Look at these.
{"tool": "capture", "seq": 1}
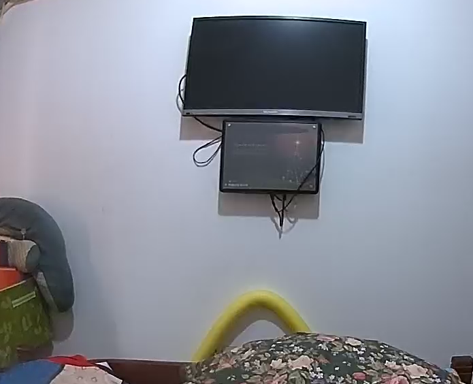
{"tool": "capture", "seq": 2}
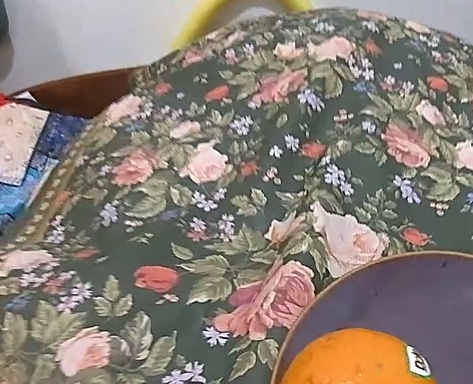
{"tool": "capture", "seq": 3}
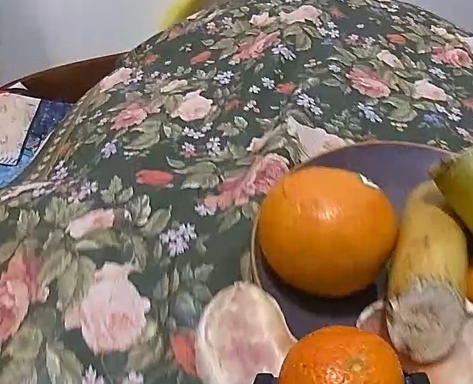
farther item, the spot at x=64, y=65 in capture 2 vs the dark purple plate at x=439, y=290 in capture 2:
the spot at x=64, y=65 in capture 2
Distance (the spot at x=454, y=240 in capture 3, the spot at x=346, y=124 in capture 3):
0.20m
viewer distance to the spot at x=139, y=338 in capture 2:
0.21m
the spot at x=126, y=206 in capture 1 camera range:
1.79m
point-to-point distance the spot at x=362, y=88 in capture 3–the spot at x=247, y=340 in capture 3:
0.31m
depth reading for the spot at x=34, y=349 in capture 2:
0.20m
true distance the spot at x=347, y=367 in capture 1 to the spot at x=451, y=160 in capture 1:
1.20m
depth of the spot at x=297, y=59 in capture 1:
1.64m
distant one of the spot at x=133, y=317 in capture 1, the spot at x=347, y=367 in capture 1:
the spot at x=133, y=317 in capture 1
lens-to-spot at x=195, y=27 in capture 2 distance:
1.29m
